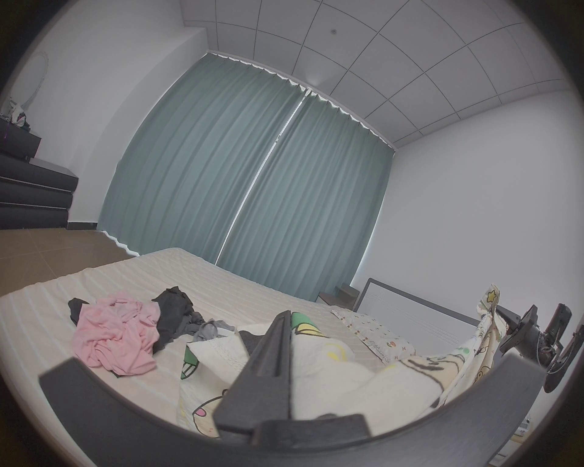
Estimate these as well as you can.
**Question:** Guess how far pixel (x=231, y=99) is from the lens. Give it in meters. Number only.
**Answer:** 1.48

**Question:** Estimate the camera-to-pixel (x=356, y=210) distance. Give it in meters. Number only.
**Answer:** 1.92

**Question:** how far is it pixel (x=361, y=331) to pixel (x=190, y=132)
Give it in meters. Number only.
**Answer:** 2.54

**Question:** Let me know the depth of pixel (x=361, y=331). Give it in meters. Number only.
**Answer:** 1.00

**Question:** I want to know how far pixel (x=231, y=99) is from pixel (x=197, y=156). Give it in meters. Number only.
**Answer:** 0.85

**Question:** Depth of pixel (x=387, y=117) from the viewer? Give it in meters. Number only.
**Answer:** 1.63

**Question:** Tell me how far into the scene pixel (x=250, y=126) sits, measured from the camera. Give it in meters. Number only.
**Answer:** 1.55

